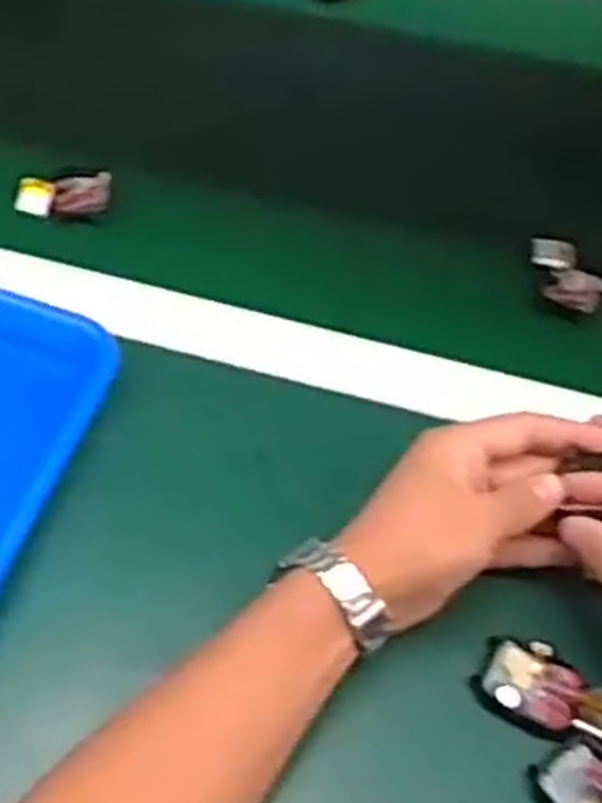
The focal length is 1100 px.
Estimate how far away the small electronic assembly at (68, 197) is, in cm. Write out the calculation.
Edge pixels: (14, 195), (111, 195)
Real size ≈ 6.1 cm
Size in pixels = 111 - 14 = 97 px
Distance from the camera = focal length · real size / size in pixels = 1100 · 6.1 / 97 = 69.2 cm
